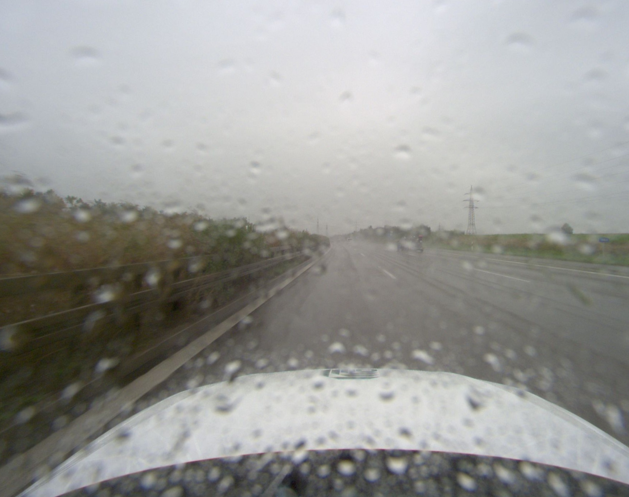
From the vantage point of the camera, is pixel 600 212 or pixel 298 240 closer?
pixel 600 212

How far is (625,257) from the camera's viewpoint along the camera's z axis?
1921cm

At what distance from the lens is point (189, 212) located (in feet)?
33.1

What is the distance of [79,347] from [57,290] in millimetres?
902

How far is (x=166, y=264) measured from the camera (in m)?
6.38

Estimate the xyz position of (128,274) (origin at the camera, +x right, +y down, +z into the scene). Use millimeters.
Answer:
(-2810, 381, 5657)

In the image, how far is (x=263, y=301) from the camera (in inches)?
357

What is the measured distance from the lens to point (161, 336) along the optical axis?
559cm

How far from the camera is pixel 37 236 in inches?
180

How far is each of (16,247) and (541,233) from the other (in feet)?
133

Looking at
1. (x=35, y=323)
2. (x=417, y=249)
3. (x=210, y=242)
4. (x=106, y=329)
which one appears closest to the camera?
(x=35, y=323)

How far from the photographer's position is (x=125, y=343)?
5304 mm

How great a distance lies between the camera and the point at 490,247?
3754cm

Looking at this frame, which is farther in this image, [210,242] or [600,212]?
[600,212]

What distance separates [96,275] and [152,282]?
1.97 m

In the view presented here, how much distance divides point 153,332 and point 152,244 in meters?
1.68

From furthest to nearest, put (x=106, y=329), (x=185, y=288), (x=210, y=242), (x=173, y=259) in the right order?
1. (x=210, y=242)
2. (x=173, y=259)
3. (x=185, y=288)
4. (x=106, y=329)

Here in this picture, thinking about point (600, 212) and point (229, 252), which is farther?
point (600, 212)

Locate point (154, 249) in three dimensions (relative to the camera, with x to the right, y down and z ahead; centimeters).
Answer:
(-291, 0, 676)

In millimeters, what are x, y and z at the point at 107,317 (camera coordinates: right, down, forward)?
(-2633, 869, 4814)

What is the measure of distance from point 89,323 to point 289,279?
31.1 feet

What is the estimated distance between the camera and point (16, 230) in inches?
168

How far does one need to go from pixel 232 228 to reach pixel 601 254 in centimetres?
2343
